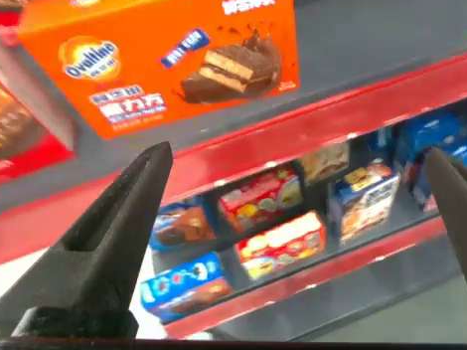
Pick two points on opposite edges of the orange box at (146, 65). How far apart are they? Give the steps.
True span ≈ 17.5 cm
Edges: (41, 65), (297, 65)
Span in the image = 297 − 41 = 256 px
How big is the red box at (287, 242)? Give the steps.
True span ≈ 14.9 cm
Edges: (241, 263), (324, 227)
Span in the image = √((324 − 241)² + (263 − 227)²) = 90 px
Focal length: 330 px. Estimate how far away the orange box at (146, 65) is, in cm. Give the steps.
Depth = focal length × true span / span in the image = 330 × 17.5 / 256 = 22.6 cm
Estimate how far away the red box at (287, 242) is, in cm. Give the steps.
Depth = focal length × true span / span in the image = 330 × 14.9 / 90 = 54.6 cm
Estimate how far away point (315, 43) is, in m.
0.31
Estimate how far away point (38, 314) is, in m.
0.06
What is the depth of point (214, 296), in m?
0.55
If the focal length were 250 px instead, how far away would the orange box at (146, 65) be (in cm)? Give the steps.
Depth = focal length × true span / span in the image = 250 × 17.5 / 256 = 17.1 cm
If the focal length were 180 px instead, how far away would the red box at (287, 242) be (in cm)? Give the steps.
Depth = focal length × true span / span in the image = 180 × 14.9 / 90 = 29.8 cm
